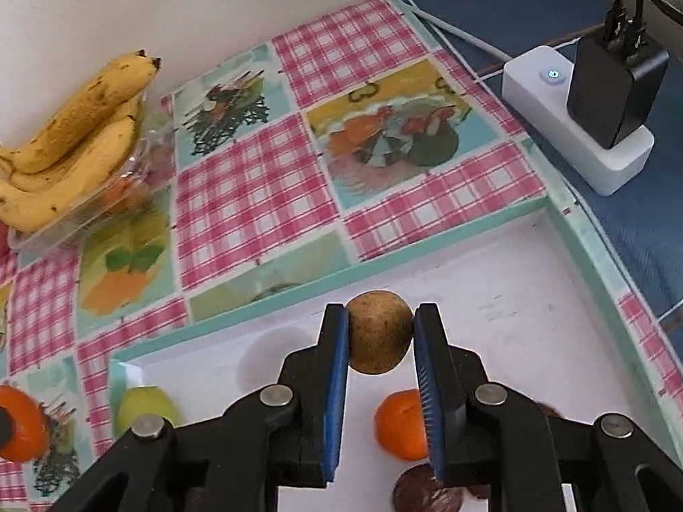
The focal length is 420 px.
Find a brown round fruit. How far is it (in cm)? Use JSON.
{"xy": [379, 320], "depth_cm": 12.3}
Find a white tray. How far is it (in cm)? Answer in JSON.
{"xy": [508, 289], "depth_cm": 21.8}
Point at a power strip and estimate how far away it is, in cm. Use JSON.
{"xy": [534, 78], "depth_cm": 26.3}
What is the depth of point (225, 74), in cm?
38.5
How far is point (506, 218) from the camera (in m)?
0.217
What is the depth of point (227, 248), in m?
0.271
